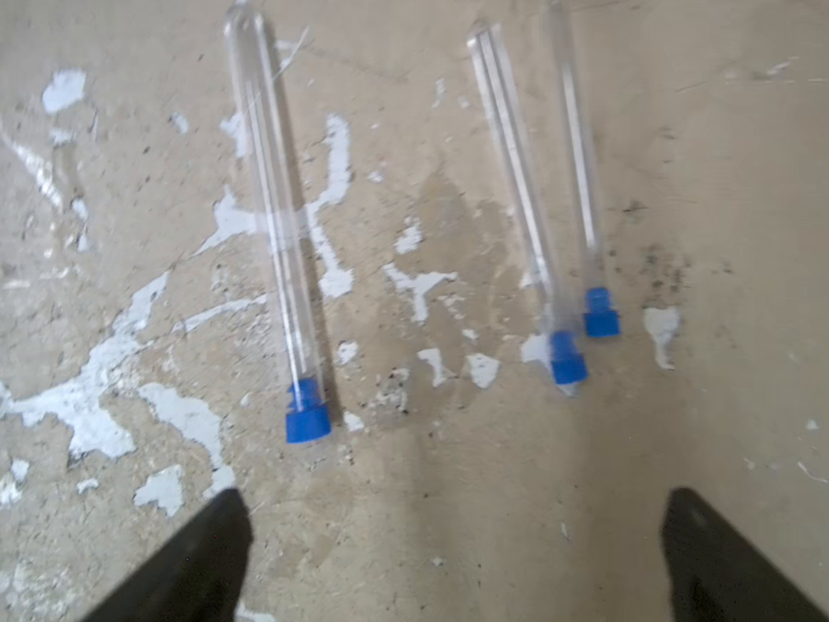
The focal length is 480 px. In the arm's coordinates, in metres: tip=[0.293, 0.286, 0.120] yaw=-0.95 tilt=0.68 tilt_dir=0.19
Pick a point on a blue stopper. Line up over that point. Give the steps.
Blue stopper: pixel (565, 360)
Spot straight below the gripper: (373, 415)
Gap right in the image ≈ 0.081 m
Gap up in the image ≈ 0.021 m
Image right, in the arm's axes = (cos(yaw), sin(yaw)) = (cos(-0.95), sin(-0.95)) = (0.582, -0.813)
Image up, in the arm's axes = (-sin(yaw), cos(yaw)) = (0.813, 0.582)
Move = gap right * image right + gap up * image up = 0.081 * (0.582, -0.813) + 0.021 * (0.813, 0.582) = (0.064, -0.054) m
Goal = tip + move = (0.293, 0.286) + (0.064, -0.054) = (0.357, 0.232) m
Distance to move = sqrt(0.064^2 + (-0.054)^2) = 0.084 m
Lined up before the move (within 0.02 m)? 0.084 >= 0.02, so no
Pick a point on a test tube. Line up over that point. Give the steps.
Test tube: pixel (248, 35)
Spot straight below the gripper: (373, 415)
Gap right in the image ≈ -0.057 m
Gap up in the image ≈ 0.144 m
Image right, in the arm's axes = (cos(yaw), sin(yaw)) = (cos(-0.95), sin(-0.95)) = (0.582, -0.813)
Image up, in the arm's axes = (-sin(yaw), cos(yaw)) = (0.813, 0.582)
Move = gap right * image right + gap up * image up = -0.057 * (0.582, -0.813) + 0.144 * (0.813, 0.582) = (0.084, 0.130) m
Goal = tip + move = (0.293, 0.286) + (0.084, 0.130) = (0.377, 0.416) m
Distance to move = sqrt(0.084^2 + 0.130^2) = 0.155 m
Lined up before the move (within 0.02 m)? 0.155 >= 0.02, so no
